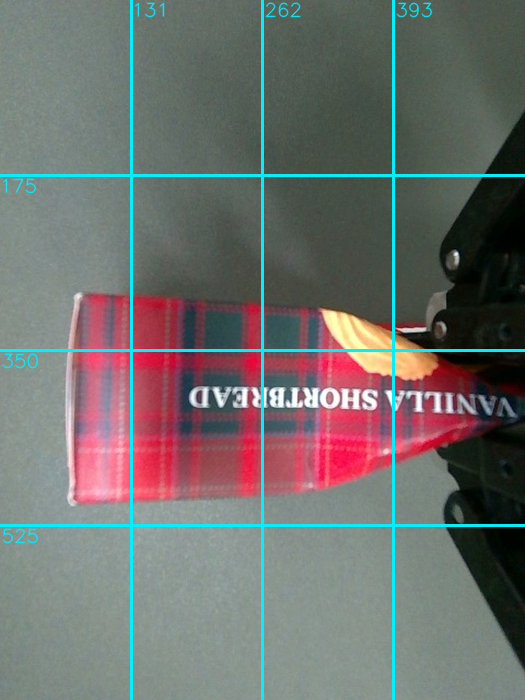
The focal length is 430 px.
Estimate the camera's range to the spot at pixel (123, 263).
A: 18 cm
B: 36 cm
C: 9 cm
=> A
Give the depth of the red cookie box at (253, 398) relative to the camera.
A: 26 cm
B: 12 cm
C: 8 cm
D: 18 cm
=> C
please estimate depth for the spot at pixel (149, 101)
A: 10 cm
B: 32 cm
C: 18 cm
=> C
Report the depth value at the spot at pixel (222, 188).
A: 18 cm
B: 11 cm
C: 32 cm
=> A
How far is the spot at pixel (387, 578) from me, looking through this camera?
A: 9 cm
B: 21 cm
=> B
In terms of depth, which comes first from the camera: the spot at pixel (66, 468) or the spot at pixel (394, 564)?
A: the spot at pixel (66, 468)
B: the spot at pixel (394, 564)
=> A
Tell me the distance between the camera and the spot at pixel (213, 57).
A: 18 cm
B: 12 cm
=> A
